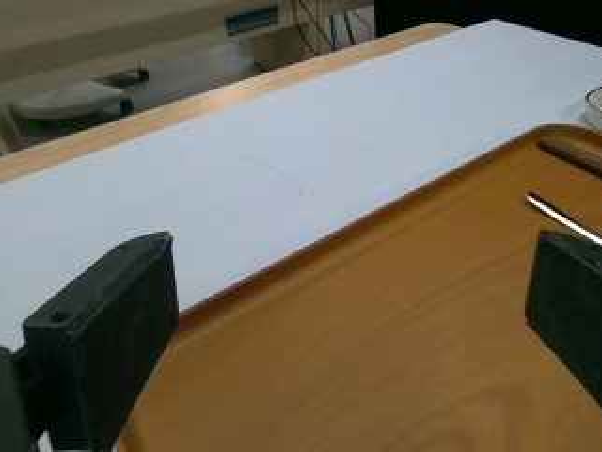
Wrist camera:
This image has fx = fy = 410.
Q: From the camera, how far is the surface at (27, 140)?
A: Roughly 160.7 centimeters.
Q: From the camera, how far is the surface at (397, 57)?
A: Roughly 48.4 centimeters.
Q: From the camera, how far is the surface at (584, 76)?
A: Roughly 41.6 centimeters.
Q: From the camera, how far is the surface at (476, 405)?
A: Roughly 17.7 centimeters.
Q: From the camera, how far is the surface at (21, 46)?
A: Roughly 112.5 centimeters.
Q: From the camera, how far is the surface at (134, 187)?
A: Roughly 32.2 centimeters.
